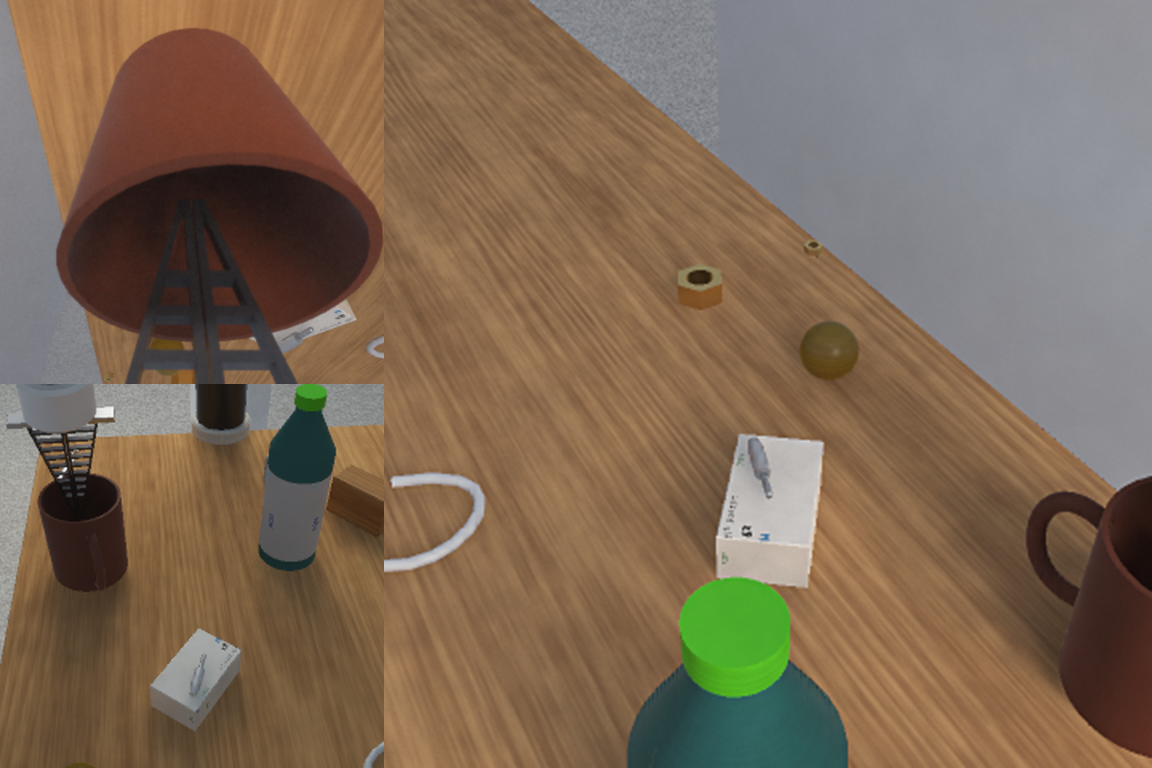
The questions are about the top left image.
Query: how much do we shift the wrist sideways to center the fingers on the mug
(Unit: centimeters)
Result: 3.4 right
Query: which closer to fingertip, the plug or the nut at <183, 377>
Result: plug
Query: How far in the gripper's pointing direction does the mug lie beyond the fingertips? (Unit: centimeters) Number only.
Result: 2.6
